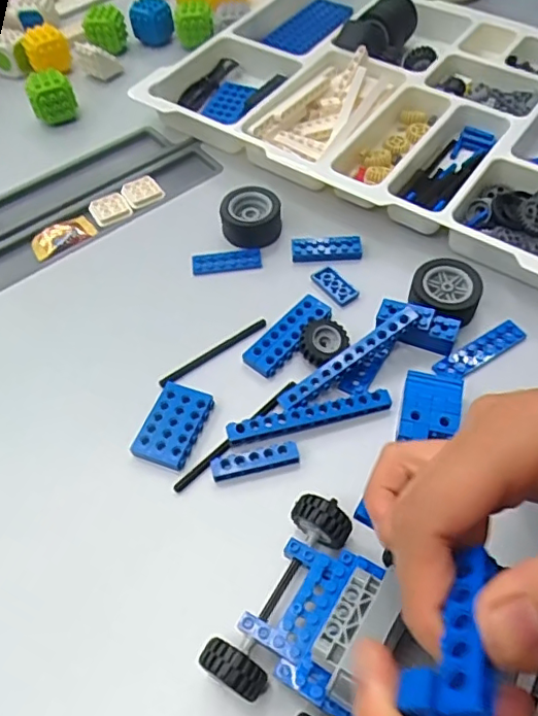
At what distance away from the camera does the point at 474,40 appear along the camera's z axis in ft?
1.780

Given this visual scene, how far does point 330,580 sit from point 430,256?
24.3cm

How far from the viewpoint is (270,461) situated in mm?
319

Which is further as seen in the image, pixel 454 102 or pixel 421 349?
pixel 454 102

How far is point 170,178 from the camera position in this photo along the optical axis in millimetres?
473

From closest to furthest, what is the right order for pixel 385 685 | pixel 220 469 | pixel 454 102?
pixel 385 685, pixel 220 469, pixel 454 102

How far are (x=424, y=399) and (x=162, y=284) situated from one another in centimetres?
19.6

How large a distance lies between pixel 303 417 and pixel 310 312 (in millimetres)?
76

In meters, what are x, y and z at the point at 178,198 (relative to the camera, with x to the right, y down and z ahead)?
(-0.070, -0.124, 0.460)

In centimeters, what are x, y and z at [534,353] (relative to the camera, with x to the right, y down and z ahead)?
(16.2, -0.2, 35.8)

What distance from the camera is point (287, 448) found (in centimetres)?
32.6

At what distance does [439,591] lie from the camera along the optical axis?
0.150 metres

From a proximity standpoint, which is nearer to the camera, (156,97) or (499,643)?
(499,643)

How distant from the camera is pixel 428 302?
0.364 m

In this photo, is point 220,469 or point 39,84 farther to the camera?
point 39,84

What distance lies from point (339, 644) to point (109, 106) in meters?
0.478

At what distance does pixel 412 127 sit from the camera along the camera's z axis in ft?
1.541

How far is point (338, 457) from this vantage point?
0.331 m

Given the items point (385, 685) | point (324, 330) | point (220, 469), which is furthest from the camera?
point (324, 330)

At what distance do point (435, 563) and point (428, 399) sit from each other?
184 mm

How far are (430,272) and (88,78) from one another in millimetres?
382

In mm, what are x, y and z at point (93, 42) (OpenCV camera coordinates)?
(-165, -296, 561)

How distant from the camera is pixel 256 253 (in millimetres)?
415
